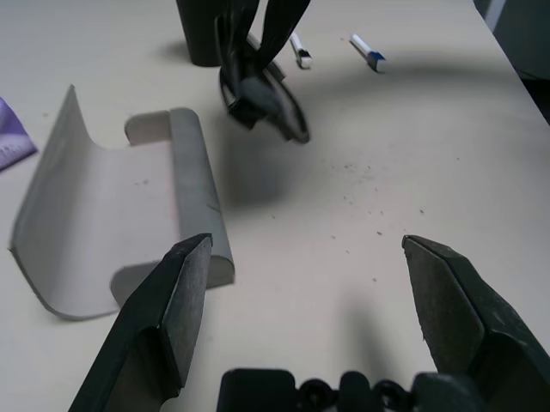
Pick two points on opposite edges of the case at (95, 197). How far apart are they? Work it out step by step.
Physical size ≈ 10.0 cm
Endpoints: (15, 218), (210, 169)
Size in the image = √((210 − 15)² + (218 − 169)²) = 201 px
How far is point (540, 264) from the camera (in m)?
0.173
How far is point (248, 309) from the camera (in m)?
0.162
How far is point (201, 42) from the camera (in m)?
0.367
